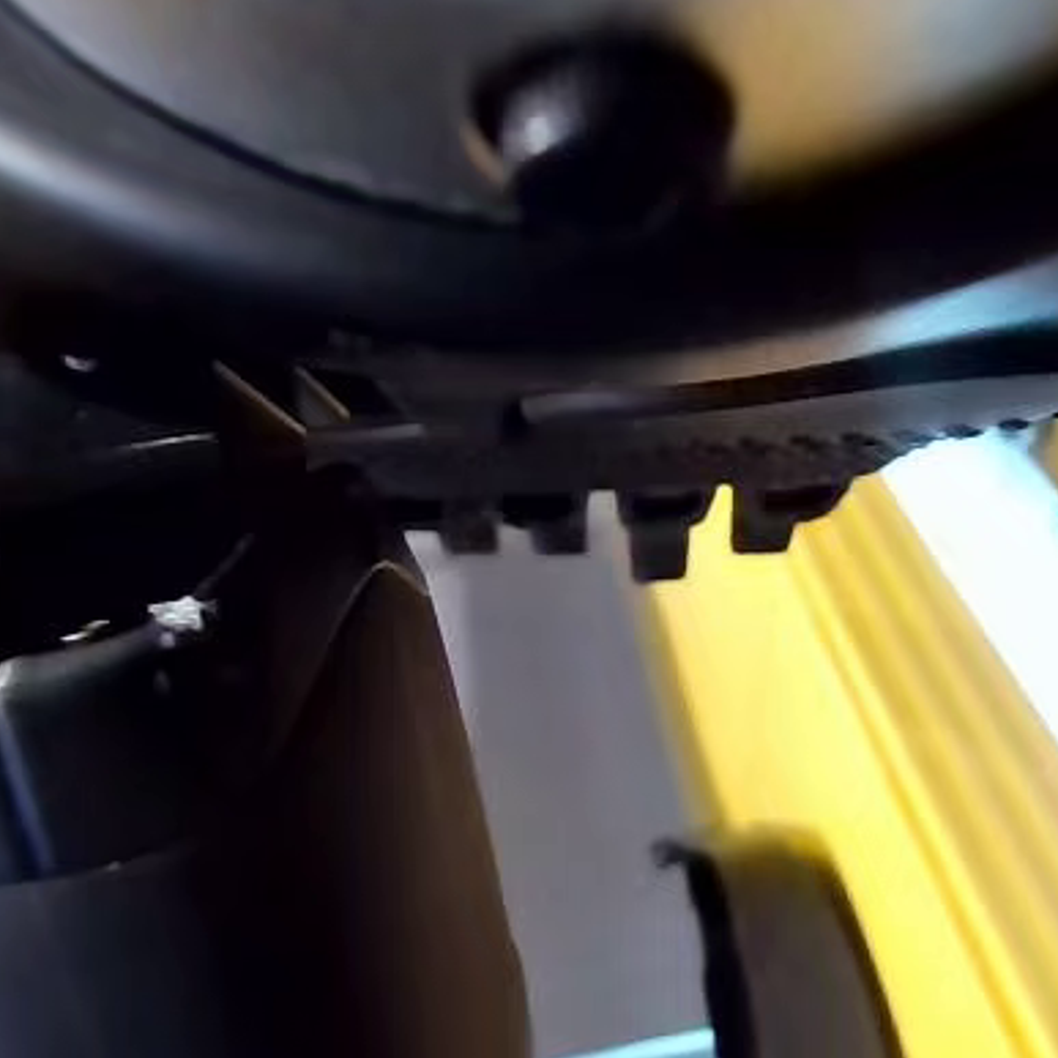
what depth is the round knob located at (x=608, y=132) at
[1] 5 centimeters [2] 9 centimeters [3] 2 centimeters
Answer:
1
